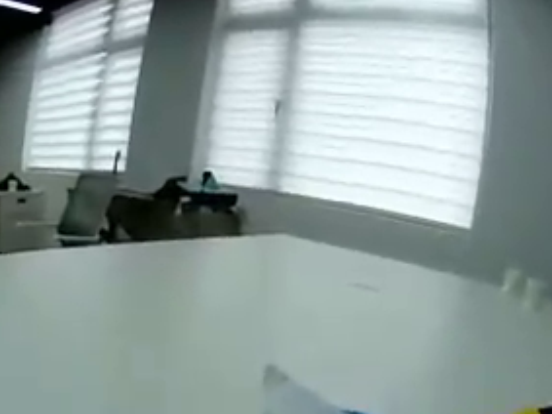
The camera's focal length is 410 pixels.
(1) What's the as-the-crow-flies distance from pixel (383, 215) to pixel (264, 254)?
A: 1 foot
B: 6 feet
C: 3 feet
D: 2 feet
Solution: C
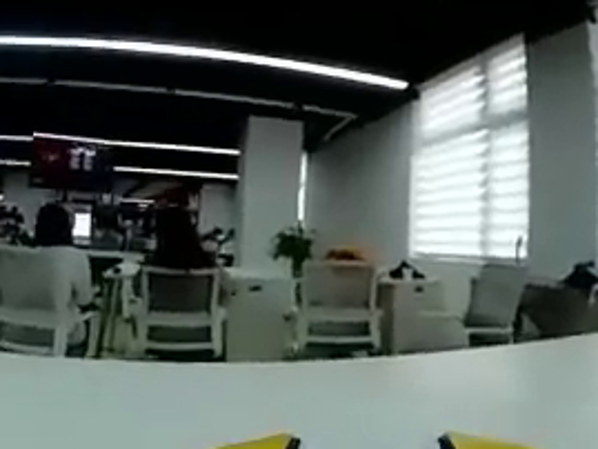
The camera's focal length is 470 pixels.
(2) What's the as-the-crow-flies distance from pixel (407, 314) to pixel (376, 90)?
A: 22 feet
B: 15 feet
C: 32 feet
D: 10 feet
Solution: D
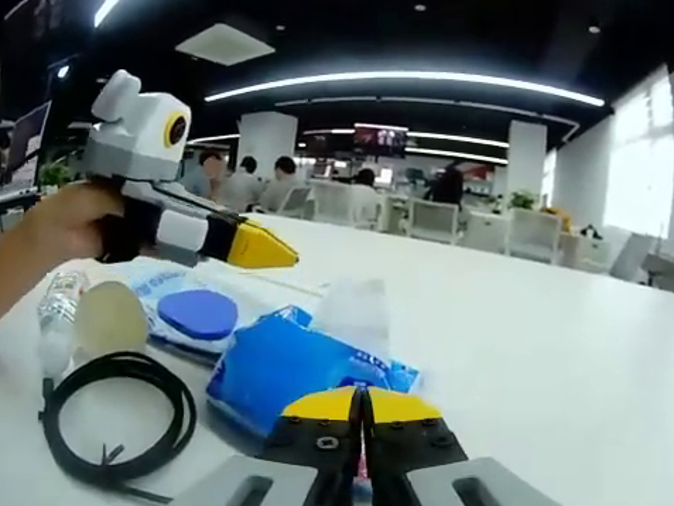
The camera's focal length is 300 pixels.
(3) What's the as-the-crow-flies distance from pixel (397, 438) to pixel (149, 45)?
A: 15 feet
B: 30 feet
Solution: A
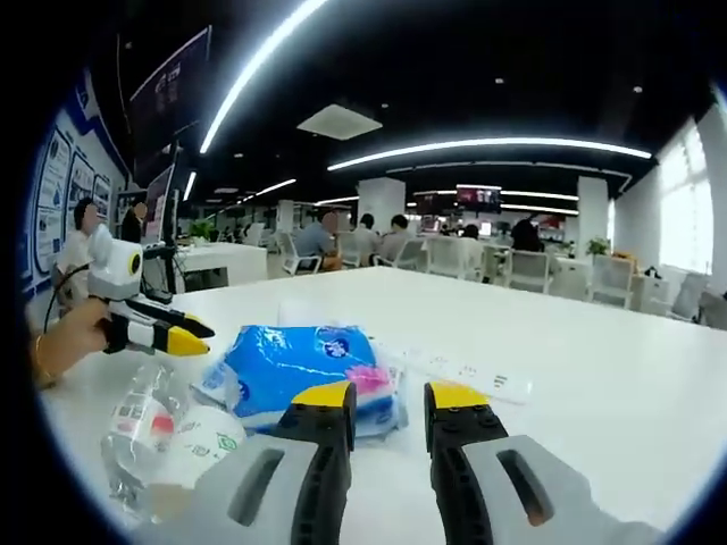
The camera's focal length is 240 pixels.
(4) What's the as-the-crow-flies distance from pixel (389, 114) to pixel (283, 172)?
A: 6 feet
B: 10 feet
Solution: B
